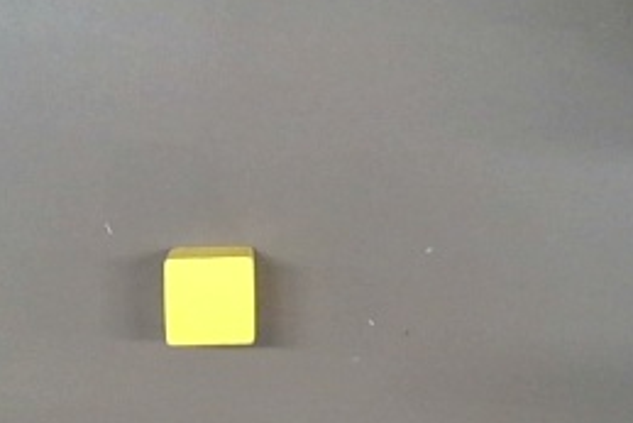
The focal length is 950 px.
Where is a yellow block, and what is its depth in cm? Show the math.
Pixel: (208, 279)
Edge pixels: (210, 248), (210, 345)
Apparent size = 345 - 248 = 97 px
Real size ~ 5.4 cm
Distance from the camera = focal length * real size / apparent size = 950 * 5.4 / 97 = 52.9 cm
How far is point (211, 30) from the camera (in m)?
0.548
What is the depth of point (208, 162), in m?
0.560
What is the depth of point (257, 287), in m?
0.571
